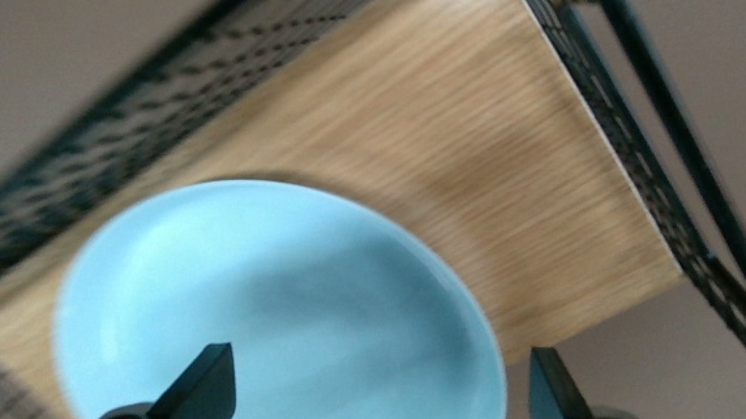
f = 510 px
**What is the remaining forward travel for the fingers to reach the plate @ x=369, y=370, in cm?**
Approx. 4.3 centimeters

